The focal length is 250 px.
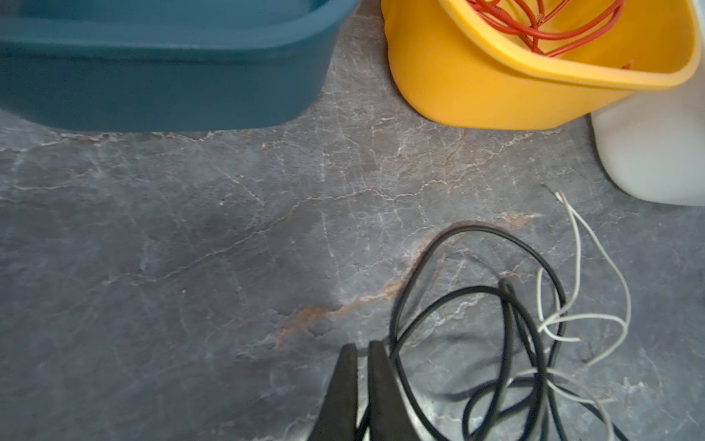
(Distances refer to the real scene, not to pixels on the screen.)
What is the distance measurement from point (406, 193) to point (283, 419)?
0.393ft

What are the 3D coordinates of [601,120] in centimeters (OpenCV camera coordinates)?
(17.8, -6.6, 18.0)

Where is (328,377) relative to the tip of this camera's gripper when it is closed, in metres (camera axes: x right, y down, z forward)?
(-0.013, 0.020, 0.023)

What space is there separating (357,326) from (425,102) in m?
0.117

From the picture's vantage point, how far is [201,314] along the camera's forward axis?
10.9cm

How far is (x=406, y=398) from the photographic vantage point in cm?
12.4

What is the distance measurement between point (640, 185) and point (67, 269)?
32.5cm

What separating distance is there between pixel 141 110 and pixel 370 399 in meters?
0.123

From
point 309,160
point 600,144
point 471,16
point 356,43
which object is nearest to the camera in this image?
point 471,16

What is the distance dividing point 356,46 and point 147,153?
127 millimetres

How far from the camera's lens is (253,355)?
0.366ft

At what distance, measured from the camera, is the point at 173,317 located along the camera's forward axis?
10.7 cm

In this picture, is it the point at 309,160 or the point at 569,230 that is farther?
the point at 569,230

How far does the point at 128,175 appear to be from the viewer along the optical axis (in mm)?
112

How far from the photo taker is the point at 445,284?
0.461ft

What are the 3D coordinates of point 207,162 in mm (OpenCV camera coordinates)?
(-73, -25, 121)

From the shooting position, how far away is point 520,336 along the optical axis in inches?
5.72

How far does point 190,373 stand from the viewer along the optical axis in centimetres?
10.5

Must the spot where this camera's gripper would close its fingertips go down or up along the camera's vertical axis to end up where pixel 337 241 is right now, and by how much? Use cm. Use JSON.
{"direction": "up", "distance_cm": 3.9}

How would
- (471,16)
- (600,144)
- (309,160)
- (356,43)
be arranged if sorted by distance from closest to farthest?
(471,16) → (309,160) → (356,43) → (600,144)

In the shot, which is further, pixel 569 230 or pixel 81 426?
pixel 569 230

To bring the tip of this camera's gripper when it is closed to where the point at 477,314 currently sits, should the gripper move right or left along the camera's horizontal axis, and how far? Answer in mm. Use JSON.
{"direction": "right", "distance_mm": 70}

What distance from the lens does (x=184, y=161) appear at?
0.388ft

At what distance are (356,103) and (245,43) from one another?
88mm

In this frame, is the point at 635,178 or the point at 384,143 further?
the point at 635,178

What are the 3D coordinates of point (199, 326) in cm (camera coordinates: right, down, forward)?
(-6.9, 4.5, 10.9)

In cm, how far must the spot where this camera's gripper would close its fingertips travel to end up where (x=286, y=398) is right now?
4.4
